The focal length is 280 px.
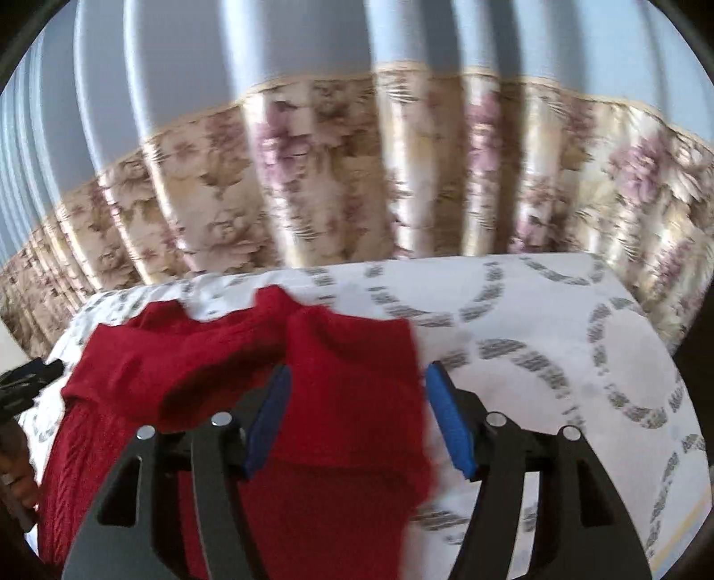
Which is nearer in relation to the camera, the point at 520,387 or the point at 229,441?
the point at 229,441

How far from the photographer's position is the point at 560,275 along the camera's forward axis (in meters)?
0.281

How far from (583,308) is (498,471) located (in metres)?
0.284

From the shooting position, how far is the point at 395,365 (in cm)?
20.8

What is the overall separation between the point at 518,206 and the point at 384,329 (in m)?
0.342

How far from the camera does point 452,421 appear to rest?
82mm

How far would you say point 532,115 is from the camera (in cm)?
28.1

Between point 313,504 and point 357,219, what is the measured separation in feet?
1.591

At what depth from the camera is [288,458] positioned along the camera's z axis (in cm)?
15.0

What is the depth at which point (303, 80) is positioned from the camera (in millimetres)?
292

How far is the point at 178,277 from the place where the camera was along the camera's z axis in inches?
23.89

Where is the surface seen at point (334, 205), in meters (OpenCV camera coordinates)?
(-0.039, -0.149, 0.447)

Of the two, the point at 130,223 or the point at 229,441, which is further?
the point at 130,223

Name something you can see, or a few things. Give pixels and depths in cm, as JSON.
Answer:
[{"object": "patterned sheet", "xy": [558, 357], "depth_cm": 19.8}]

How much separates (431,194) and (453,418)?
14.07 inches

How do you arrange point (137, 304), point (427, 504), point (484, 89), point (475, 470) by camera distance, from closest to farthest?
1. point (475, 470)
2. point (427, 504)
3. point (484, 89)
4. point (137, 304)

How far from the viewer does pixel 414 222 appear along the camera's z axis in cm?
40.1

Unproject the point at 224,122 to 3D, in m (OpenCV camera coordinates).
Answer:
(-0.237, -0.301, 0.374)
